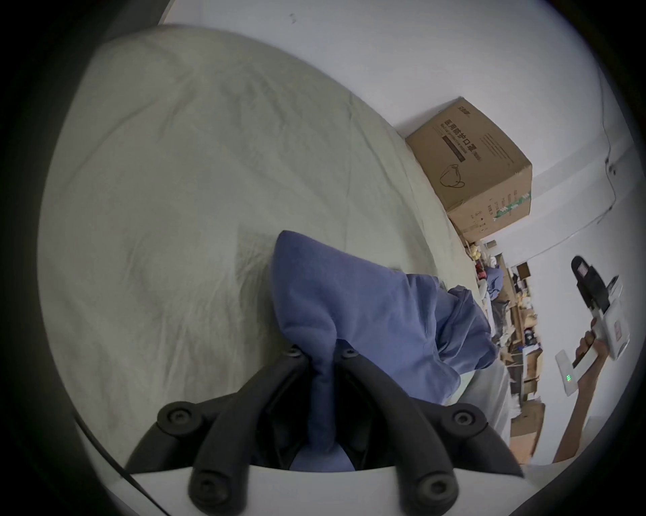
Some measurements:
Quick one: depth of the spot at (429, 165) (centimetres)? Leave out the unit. 81.9
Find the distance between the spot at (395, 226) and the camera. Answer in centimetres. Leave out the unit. 26.4
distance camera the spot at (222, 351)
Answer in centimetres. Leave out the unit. 8.3
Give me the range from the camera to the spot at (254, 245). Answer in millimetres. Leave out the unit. 119
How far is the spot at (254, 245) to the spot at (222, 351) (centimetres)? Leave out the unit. 6.8
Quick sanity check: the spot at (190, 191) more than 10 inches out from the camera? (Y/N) N
